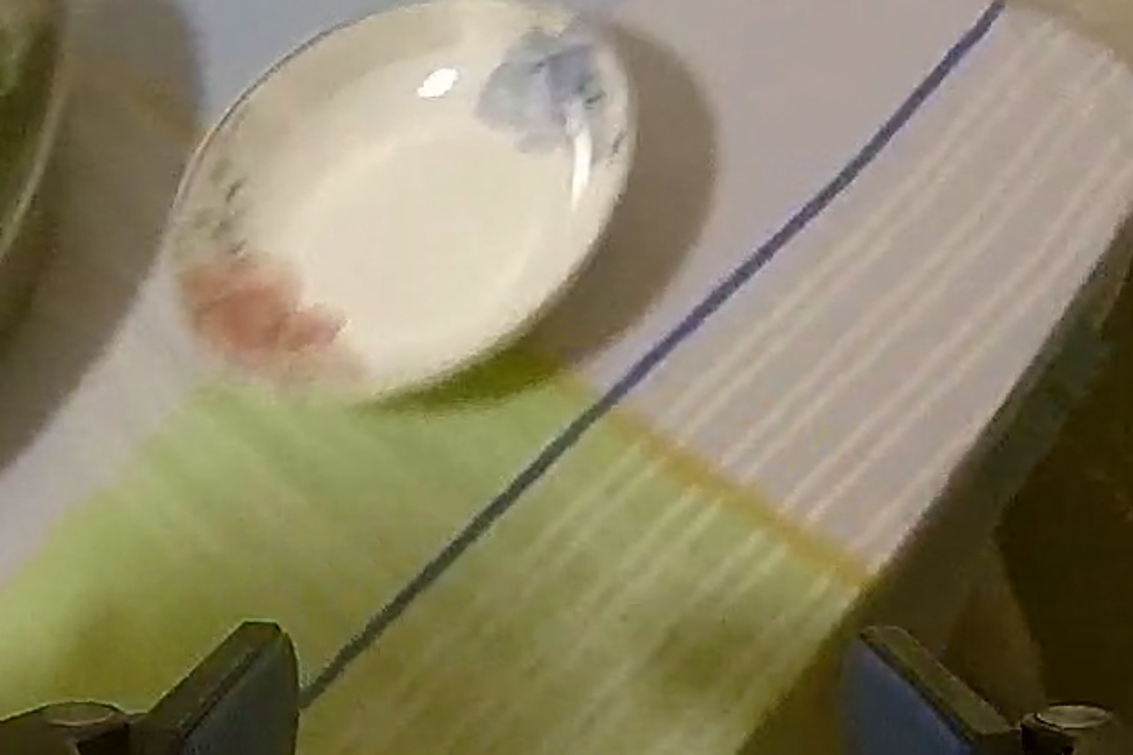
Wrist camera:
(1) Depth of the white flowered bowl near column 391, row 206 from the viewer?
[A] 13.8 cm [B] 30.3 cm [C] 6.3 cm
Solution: [B] 30.3 cm
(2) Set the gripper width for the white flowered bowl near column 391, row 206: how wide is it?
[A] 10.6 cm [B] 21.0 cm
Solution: [A] 10.6 cm
